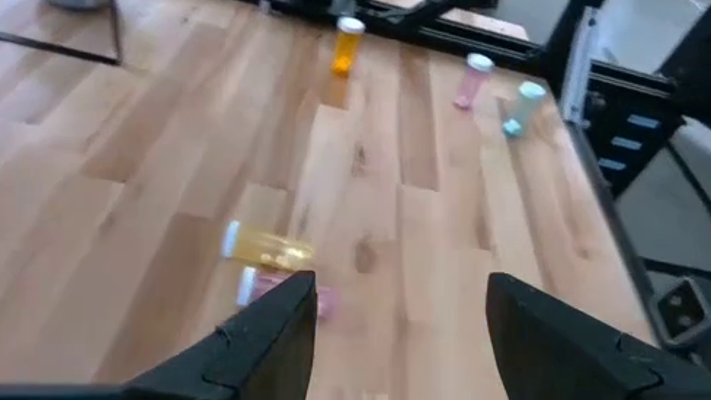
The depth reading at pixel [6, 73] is 44.1 cm.
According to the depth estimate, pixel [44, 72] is 45.5 cm from the camera.
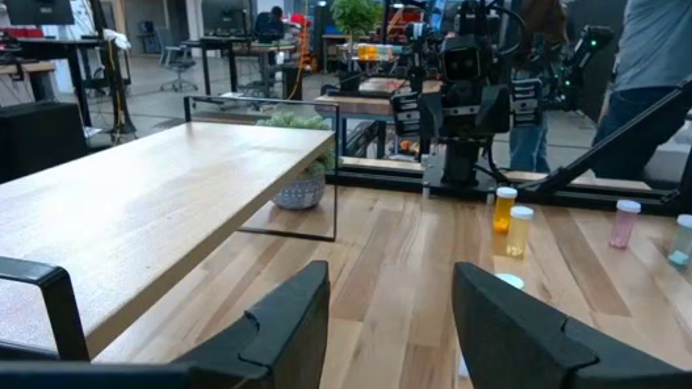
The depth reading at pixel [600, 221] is 63.9 cm.
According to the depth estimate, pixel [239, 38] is 409.2 cm from the camera.
